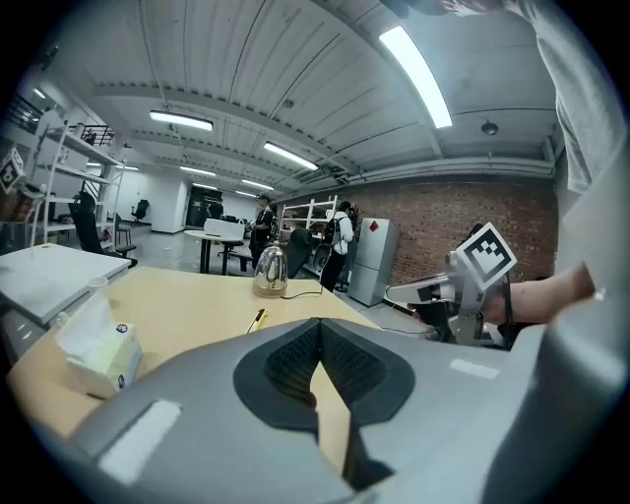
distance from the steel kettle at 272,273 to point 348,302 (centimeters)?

~223.7 centimeters

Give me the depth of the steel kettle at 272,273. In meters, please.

~0.584 meters

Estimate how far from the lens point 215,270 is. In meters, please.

~2.620 meters

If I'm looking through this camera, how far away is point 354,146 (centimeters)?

~249.4 centimeters

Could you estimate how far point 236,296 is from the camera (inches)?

~21.2 inches

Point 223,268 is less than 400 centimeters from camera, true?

yes

